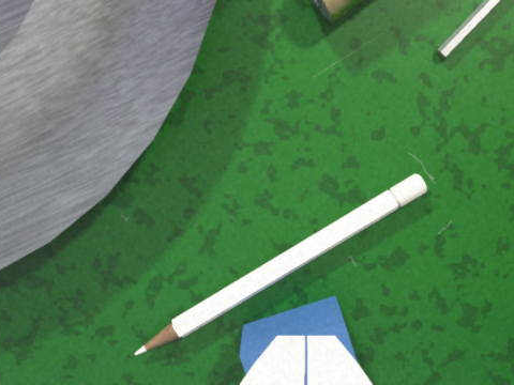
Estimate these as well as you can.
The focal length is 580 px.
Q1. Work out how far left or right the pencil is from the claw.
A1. 0.2 inches to the left

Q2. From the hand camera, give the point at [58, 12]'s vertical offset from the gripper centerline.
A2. 3.2 inches up

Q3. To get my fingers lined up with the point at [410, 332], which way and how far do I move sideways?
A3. 1.6 inches to the right

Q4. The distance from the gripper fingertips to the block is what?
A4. 2.8 inches

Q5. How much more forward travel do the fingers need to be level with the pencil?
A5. 2.9 inches

